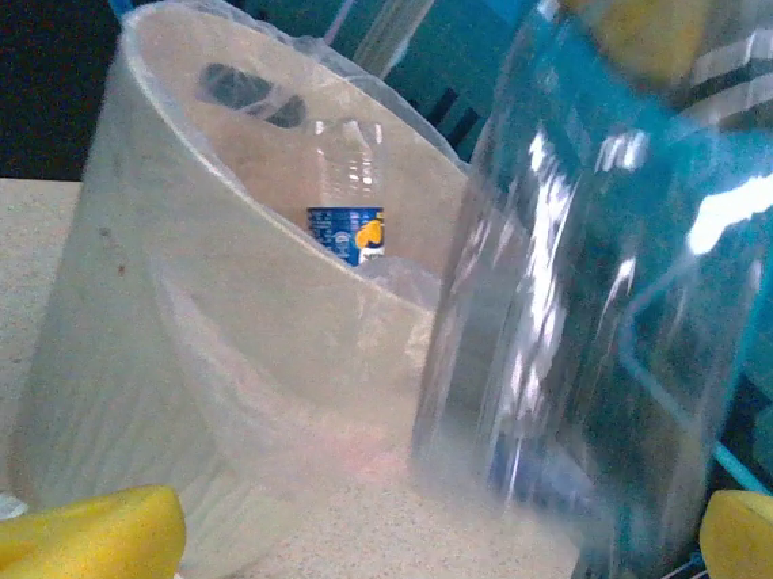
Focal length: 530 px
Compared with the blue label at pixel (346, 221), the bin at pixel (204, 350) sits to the left in the photo.
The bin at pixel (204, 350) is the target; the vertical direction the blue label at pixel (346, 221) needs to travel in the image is down.
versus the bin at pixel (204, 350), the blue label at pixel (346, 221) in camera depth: farther
